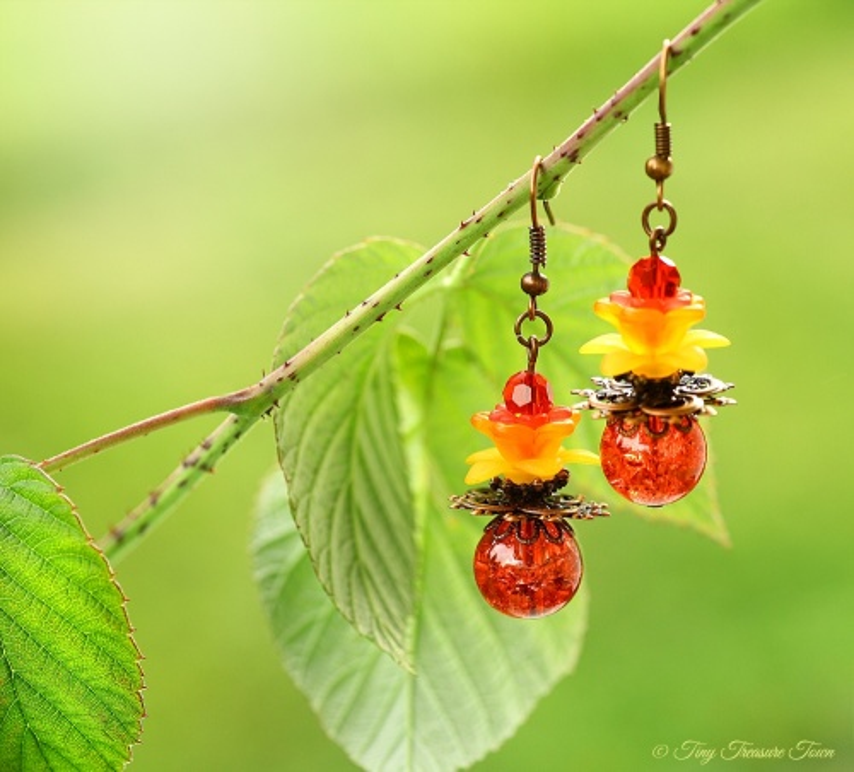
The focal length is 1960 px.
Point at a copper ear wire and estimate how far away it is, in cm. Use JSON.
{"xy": [660, 163], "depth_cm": 21.3}
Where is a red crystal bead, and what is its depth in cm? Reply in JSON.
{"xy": [528, 566], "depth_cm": 22.0}
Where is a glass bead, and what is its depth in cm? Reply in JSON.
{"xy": [653, 458], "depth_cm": 21.8}
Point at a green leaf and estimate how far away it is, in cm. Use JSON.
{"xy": [350, 453], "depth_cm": 25.1}
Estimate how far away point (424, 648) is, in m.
0.288
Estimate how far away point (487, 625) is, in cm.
29.3
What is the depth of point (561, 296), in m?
0.270
